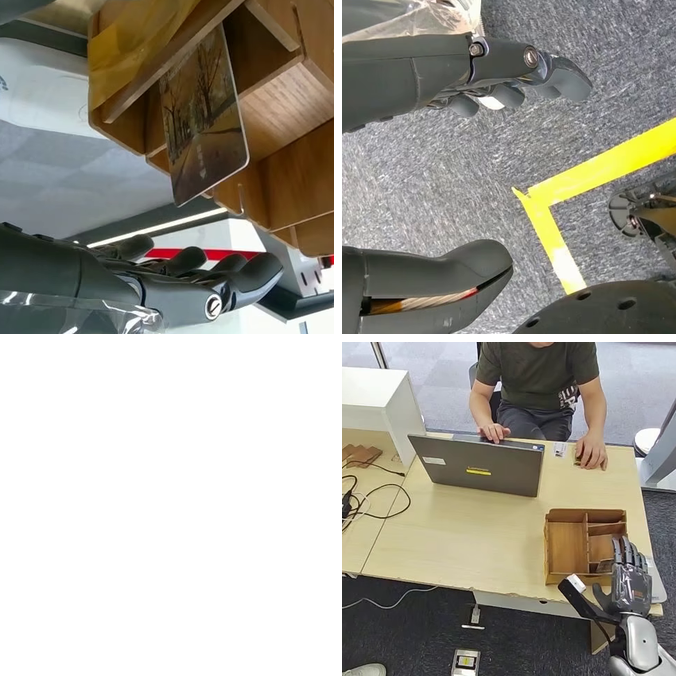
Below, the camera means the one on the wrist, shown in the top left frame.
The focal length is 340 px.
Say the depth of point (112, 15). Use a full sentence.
Point (112, 15) appears at a camera distance of 15.4 centimeters.
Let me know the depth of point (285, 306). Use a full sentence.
Looking through the camera, point (285, 306) is about 104.6 centimeters away.
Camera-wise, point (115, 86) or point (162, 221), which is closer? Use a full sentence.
Of the two, point (115, 86) and point (162, 221), the one nearest the camera is point (115, 86).
